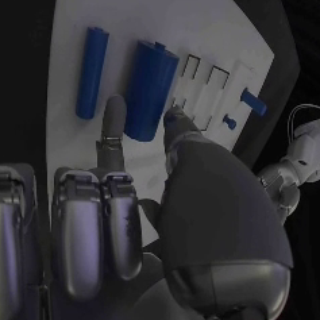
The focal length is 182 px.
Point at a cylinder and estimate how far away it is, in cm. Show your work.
Location: (150, 88)
Edge pixels: (127, 86), (166, 96)
Apparent span = √((166 − 127)² + (96 − 86)²) = 40 px
Actual span ≈ 3.0 cm
Distance = focal length × actual span ÷ apparent span = 182 × 3.0 ÷ 40 = 13.7 cm
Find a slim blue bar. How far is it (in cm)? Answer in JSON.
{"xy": [91, 72], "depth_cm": 10.8}
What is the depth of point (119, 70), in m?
0.137
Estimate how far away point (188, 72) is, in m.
0.166
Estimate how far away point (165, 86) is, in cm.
12.9
